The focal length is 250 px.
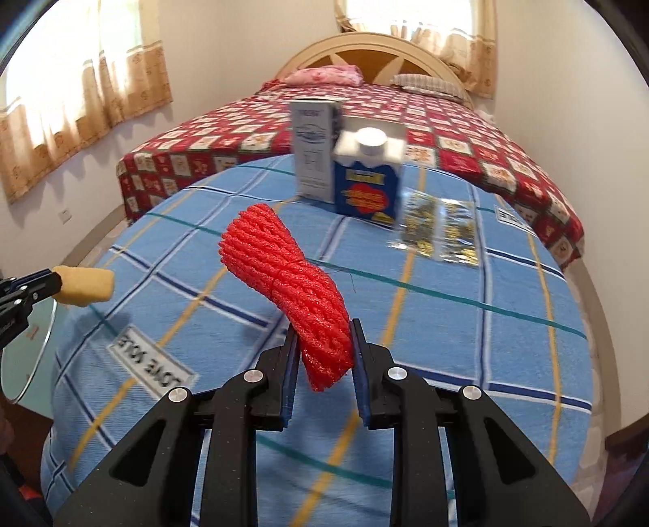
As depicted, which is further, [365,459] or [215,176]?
[215,176]

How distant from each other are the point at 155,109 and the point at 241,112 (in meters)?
1.29

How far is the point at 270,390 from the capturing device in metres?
0.07

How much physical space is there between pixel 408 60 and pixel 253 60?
5.248ft

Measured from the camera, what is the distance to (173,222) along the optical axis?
0.28 meters

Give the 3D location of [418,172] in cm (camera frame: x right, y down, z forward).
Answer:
(14.9, -14.3, 34.5)

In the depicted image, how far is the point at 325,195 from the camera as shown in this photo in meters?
0.30

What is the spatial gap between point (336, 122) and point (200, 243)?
0.662 ft

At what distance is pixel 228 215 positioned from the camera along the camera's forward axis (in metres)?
0.29

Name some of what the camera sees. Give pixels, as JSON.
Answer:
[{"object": "red foam net", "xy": [292, 280]}]

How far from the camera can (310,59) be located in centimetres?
181.4

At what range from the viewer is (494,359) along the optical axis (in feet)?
0.49

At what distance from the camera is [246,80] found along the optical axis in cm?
212.4

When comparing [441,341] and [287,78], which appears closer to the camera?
[441,341]

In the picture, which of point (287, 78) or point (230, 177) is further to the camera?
point (287, 78)

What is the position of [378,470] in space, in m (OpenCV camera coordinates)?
(0.034, 0.121, 0.108)

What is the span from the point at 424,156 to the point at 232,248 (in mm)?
476

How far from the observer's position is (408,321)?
0.18 metres
